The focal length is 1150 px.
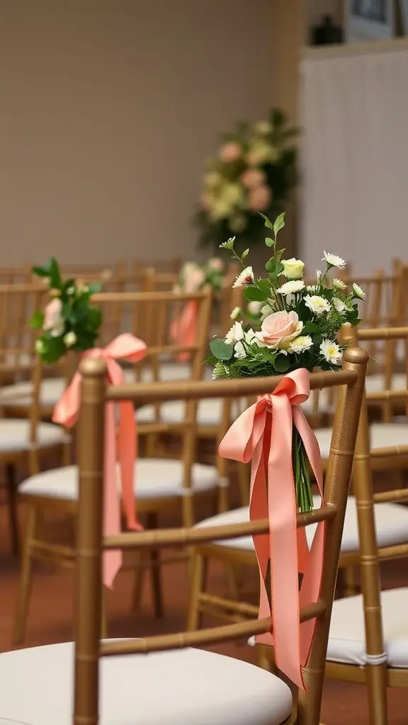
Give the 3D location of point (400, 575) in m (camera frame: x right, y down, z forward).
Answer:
(0.64, 0.69, 3.74)

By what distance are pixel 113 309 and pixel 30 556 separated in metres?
2.54

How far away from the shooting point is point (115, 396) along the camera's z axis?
1144 mm

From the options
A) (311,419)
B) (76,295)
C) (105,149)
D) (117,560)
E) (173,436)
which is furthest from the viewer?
(105,149)

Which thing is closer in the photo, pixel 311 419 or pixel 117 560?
pixel 117 560

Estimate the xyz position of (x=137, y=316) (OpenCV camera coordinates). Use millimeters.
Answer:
(-229, -159, 3938)

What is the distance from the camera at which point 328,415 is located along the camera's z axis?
434cm

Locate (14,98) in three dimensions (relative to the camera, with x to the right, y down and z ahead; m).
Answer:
(-1.17, -1.64, 7.13)

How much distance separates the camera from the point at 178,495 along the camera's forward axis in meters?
3.02

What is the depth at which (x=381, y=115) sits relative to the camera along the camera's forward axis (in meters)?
6.95

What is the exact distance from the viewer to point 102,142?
24.7ft

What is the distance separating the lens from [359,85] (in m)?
7.02

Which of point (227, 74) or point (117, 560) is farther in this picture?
point (227, 74)

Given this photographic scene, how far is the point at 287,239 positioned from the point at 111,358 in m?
5.75

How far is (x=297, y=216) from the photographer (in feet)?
26.8

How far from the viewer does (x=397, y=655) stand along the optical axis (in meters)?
1.81

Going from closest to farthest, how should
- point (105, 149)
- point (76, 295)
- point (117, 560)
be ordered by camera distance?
point (117, 560), point (76, 295), point (105, 149)

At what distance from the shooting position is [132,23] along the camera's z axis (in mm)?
7598

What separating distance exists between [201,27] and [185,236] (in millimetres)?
1427

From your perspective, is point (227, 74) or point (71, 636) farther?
point (227, 74)

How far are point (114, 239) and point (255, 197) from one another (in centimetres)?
108

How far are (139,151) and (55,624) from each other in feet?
16.0

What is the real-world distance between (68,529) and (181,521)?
466mm
